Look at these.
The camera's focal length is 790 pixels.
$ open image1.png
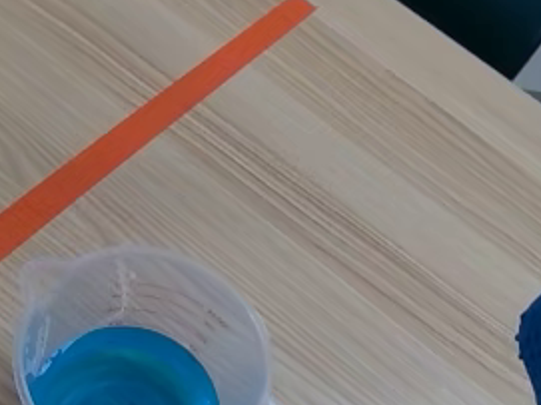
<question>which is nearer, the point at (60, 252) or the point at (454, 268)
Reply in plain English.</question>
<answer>The point at (60, 252) is the nearer one.</answer>
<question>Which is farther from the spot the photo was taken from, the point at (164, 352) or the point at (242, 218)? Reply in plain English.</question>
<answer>The point at (242, 218).</answer>
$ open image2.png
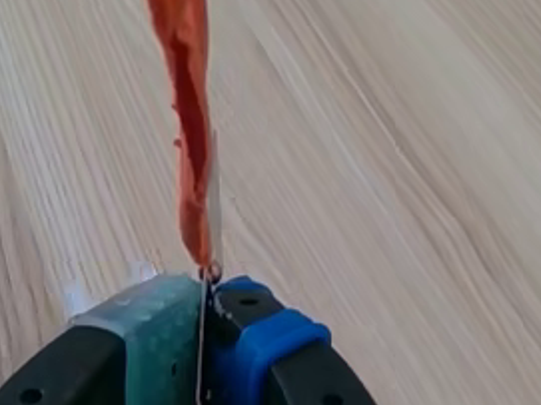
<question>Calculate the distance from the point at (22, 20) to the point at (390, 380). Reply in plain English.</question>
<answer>Around 27.0 cm, point to point.</answer>
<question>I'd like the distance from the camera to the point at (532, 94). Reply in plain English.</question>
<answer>Around 42.2 cm.</answer>
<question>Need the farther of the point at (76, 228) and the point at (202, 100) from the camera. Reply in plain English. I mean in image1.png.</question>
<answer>The point at (202, 100) is deeper.</answer>
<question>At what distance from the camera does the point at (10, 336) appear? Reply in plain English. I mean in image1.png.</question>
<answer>That's 36.0 cm.</answer>
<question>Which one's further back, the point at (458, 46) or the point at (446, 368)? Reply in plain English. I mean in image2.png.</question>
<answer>The point at (458, 46), it's more distant.</answer>
